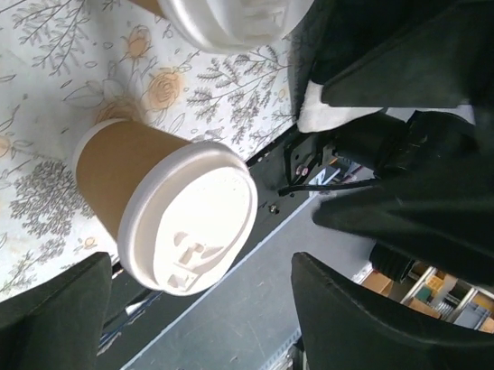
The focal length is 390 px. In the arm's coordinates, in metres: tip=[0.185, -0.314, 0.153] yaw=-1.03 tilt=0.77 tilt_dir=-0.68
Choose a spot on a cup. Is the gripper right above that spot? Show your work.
Cup: at (168, 189)
Going straight down, the gripper lands at: (47, 135)
Offset right in the picture ≈ 0.018 m
Offset up in the picture ≈ 0.001 m
Picture right, in the arm's axes = (cos(yaw), sin(yaw)) = (cos(-1.03), sin(-1.03)) = (0.515, -0.857)
Picture up, in the arm's axes = (-sin(yaw), cos(yaw)) = (0.857, 0.515)
Move = offset right × picture right + offset up × picture up = 0.018 × (0.515, -0.857) + 0.001 × (0.857, 0.515) = (0.010, -0.015) m
New position = tip + move = (0.185, -0.314) + (0.010, -0.015) = (0.195, -0.329) m
Distance to move = √(0.010² + (-0.015)²) = 0.018 m
Lined up (within 0.02 m)? 0.018 < 0.02, so yes
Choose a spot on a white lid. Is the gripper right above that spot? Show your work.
White lid: at (231, 19)
Going straight down, the gripper lands at: (47, 135)
Offset right in the picture ≈ 0.049 m
Offset up in the picture ≈ 0.072 m
Picture right, in the arm's axes = (cos(yaw), sin(yaw)) = (cos(-1.03), sin(-1.03)) = (0.515, -0.857)
Picture up, in the arm's axes = (-sin(yaw), cos(yaw)) = (0.857, 0.515)
Move = offset right × picture right + offset up × picture up = 0.049 × (0.515, -0.857) + 0.072 × (0.857, 0.515) = (0.087, -0.005) m
New position = tip + move = (0.185, -0.314) + (0.087, -0.005) = (0.272, -0.319) m
Distance to move = √(0.087² + (-0.005)²) = 0.087 m
Lined up (within 0.02 m)? 0.087 ≥ 0.02, so no
